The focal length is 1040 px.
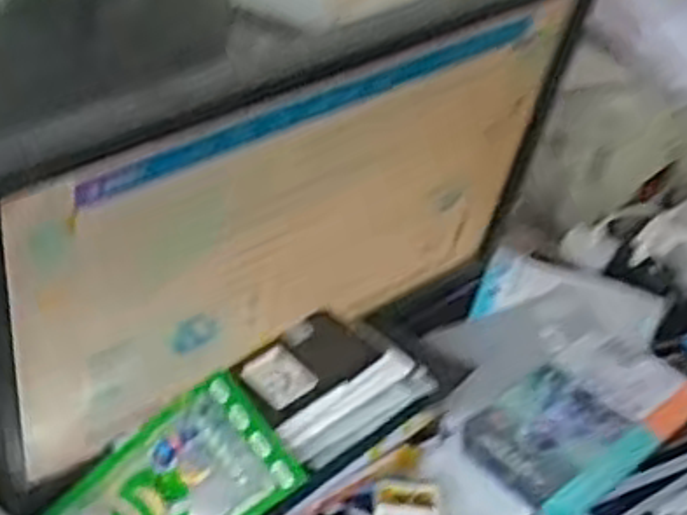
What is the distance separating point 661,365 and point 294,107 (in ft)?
1.227

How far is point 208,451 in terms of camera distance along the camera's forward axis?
0.639 metres

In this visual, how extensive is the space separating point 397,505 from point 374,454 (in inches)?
2.30

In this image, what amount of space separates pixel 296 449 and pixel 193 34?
303mm

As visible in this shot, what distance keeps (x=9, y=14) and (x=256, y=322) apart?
262 millimetres

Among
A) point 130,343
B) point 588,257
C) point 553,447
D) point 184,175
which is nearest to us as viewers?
point 184,175

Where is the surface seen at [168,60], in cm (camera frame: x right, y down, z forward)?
(-12.5, -14.0, 73.7)

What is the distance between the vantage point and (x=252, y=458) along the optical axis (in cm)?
63.4

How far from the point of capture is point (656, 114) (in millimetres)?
912

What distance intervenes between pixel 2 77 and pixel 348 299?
28.9 centimetres

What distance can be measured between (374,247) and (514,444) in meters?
0.169

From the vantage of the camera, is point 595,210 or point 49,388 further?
point 595,210

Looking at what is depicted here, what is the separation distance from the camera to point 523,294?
2.868 ft

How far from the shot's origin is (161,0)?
0.723m

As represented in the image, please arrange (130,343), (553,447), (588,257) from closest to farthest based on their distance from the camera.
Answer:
(130,343) < (553,447) < (588,257)

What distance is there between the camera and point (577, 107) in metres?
0.946

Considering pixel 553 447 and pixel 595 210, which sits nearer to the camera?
pixel 553 447

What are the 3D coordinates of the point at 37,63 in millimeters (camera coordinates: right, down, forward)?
(-209, -132, 700)

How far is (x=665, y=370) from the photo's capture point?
0.790 metres

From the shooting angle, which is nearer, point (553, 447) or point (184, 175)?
point (184, 175)

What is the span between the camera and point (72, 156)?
494 mm

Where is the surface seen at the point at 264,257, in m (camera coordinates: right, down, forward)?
(-0.052, 0.000, 0.672)

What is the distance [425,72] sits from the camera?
657mm
